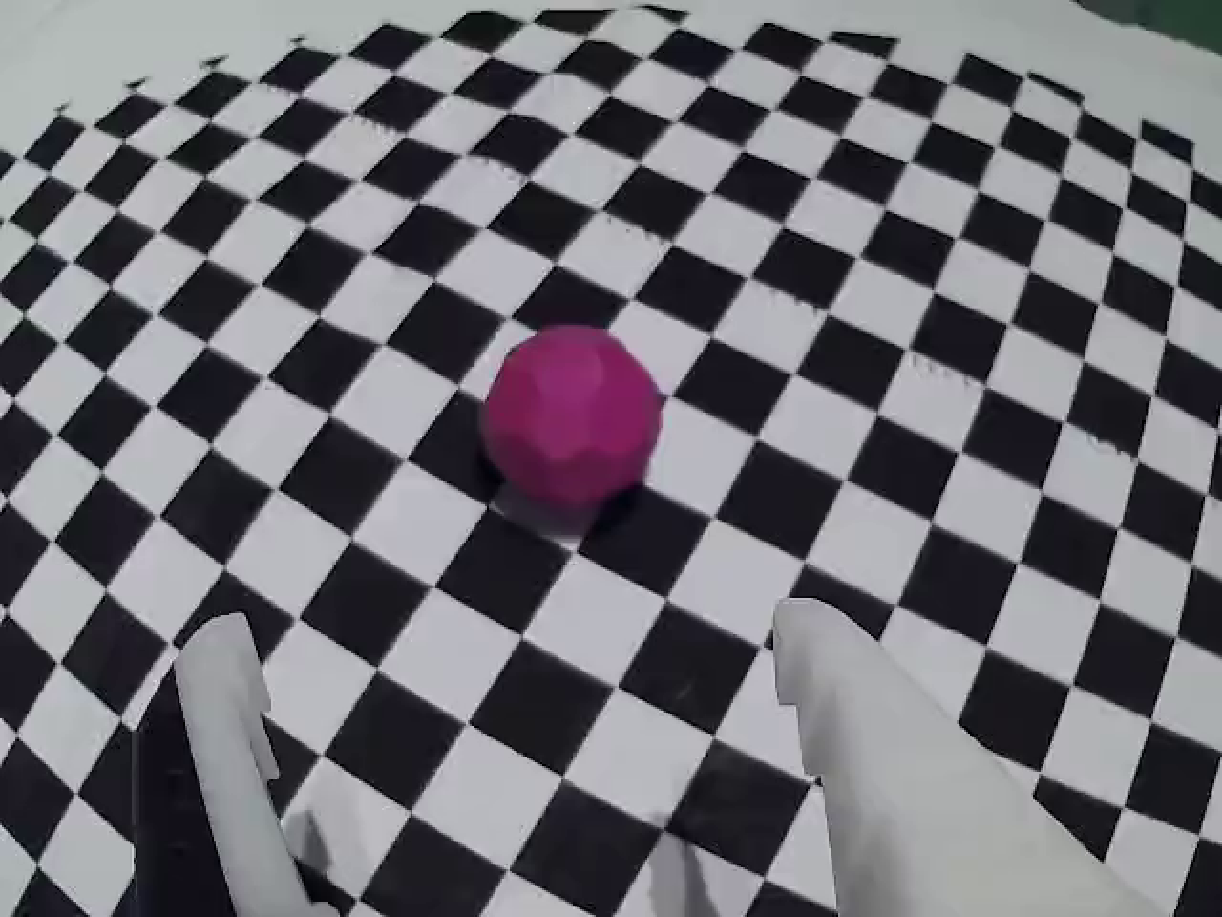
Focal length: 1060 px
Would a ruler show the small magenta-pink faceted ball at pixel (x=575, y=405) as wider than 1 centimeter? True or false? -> true
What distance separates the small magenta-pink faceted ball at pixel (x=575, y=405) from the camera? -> The small magenta-pink faceted ball at pixel (x=575, y=405) sits about 0.182 meters away.
